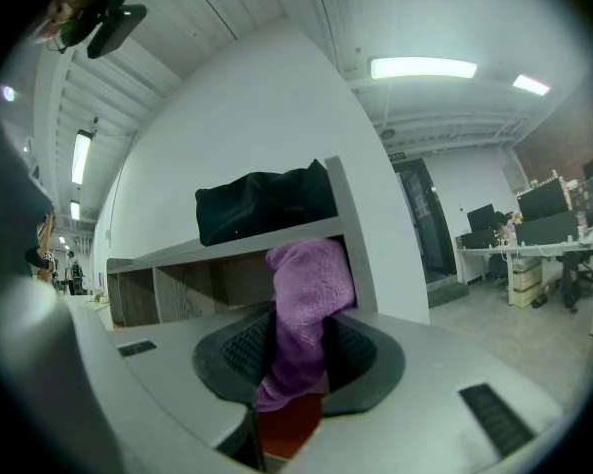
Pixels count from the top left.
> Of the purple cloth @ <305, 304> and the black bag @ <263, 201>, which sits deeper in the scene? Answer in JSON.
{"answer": "black bag"}
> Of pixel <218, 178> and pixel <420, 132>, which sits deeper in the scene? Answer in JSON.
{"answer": "pixel <420, 132>"}
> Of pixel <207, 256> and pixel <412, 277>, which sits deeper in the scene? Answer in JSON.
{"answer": "pixel <412, 277>"}
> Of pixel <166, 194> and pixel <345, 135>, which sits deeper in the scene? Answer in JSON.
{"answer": "pixel <166, 194>"}
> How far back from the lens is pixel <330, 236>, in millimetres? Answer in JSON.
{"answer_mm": 93}
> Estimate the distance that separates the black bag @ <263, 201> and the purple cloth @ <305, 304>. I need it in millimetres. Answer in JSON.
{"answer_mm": 92}
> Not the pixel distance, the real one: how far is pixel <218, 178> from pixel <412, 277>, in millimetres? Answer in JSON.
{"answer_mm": 433}
